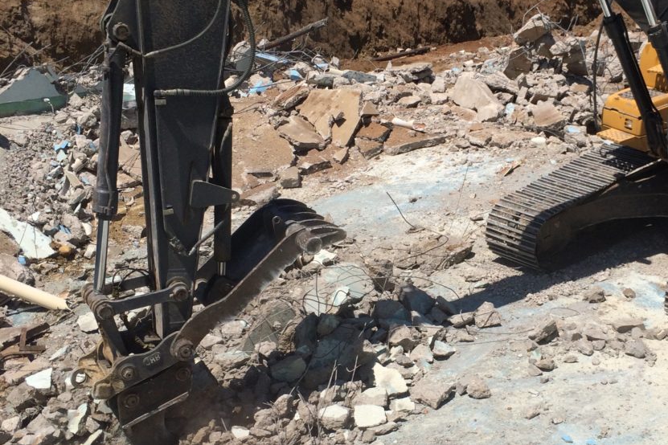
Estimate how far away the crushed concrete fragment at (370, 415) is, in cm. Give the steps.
Endpoints: (352, 416), (386, 416)
True size ≈ 20.8 cm
Size in the image = 386 − 352 = 34 px
Focal length ≈ 850 px
Depth = focal length × true size ÷ size in the image = 850 × 20.8 ÷ 34 = 520.0 cm
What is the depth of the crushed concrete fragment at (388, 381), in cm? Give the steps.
Endpoints: (371, 368), (407, 392)
True size ≈ 27.9 cm
Size in the image = √((407 − 371)² + (392 − 368)²) = 43 px
Depth = focal length × true size ÷ size in the image = 850 × 27.9 ÷ 43 = 551.5 cm
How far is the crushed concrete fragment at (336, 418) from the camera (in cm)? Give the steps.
Endpoints: (318, 417), (351, 417)
True size ≈ 19.7 cm
Size in the image = 351 − 318 = 33 px
Depth = focal length × true size ÷ size in the image = 850 × 19.7 ÷ 33 = 507.4 cm
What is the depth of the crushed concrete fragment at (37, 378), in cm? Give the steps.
Endpoints: (24, 379), (52, 379)
True size ≈ 18.1 cm
Size in the image = 52 − 24 = 28 px
Depth = focal length × true size ÷ size in the image = 850 × 18.1 ÷ 28 = 549.5 cm
